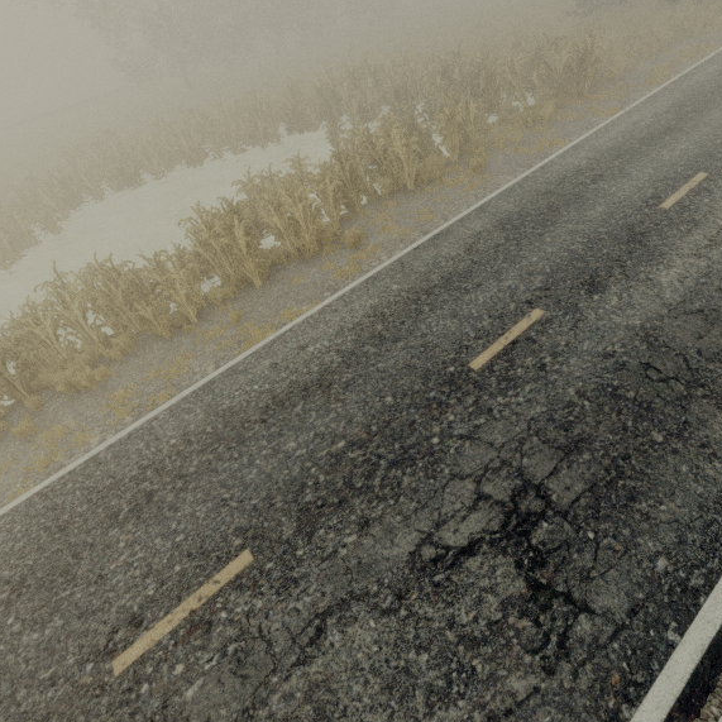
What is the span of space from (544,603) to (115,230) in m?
19.5

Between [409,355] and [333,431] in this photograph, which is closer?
[333,431]

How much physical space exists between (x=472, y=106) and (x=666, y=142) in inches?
219

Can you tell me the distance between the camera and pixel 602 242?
7.90 metres

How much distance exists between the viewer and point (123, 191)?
1924 cm

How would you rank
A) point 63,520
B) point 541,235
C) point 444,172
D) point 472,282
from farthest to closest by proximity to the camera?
1. point 444,172
2. point 541,235
3. point 472,282
4. point 63,520

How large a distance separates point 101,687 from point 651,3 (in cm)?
3296

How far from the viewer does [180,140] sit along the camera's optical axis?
1867cm

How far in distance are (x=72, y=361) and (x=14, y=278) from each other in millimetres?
9313

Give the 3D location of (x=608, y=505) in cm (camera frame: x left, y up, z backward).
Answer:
(-284, -164, -467)

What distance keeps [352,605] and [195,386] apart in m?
4.93

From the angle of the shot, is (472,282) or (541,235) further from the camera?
(541,235)

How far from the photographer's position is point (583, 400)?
18.4ft

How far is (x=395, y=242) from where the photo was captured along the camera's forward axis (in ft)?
33.1

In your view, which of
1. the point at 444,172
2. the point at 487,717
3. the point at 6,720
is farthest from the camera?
the point at 444,172

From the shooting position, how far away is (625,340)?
6.16m

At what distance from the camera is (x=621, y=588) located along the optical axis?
4.15 m

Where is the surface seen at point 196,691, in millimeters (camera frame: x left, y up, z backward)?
(1685, -3380, -4251)

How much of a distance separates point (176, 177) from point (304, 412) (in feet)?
61.4

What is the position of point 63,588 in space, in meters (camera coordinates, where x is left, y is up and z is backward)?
(3.85, -2.94, -5.33)

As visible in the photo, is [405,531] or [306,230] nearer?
[405,531]

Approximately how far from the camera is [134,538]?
5.62 metres
